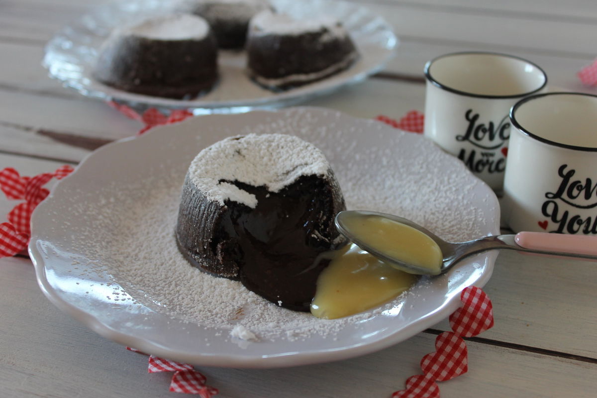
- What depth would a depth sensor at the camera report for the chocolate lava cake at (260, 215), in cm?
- 36.2 cm
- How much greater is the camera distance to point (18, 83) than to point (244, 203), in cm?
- 16.1 cm
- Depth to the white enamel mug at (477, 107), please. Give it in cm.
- 37.5 cm
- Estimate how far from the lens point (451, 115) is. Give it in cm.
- 38.5 cm
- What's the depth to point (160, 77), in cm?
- 50.7 cm
